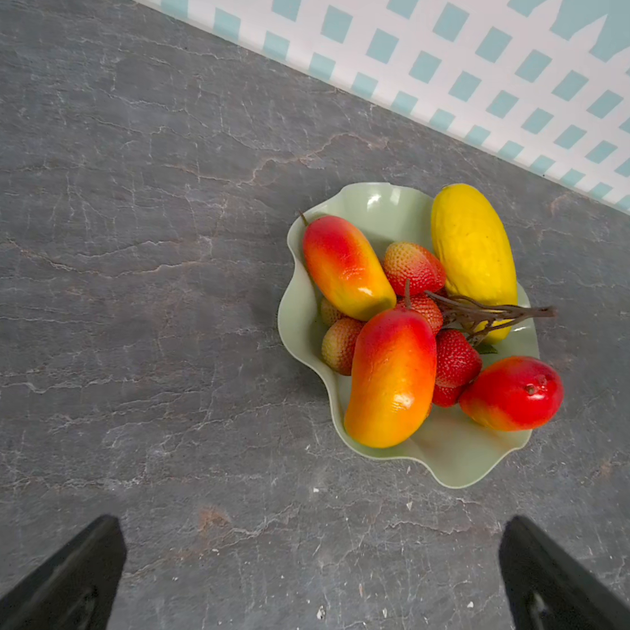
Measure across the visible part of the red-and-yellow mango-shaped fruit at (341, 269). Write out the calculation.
Actual size ≈ 4.4 cm
Edges: (315, 283), (374, 252)
Size in the image = √((374 − 315)² + (283 − 252)²) = 67 px
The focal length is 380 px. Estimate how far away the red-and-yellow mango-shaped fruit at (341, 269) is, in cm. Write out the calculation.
Distance from the camera = focal length × actual size ÷ size in the image = 380 × 4.4 ÷ 67 = 25.0 cm
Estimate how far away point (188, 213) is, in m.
0.324
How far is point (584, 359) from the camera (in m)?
0.427
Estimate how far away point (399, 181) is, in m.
0.434
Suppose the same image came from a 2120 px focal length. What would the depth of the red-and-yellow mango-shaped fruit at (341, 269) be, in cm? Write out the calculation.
Distance from the camera = focal length × actual size ÷ size in the image = 2120 × 4.4 ÷ 67 = 139.2 cm
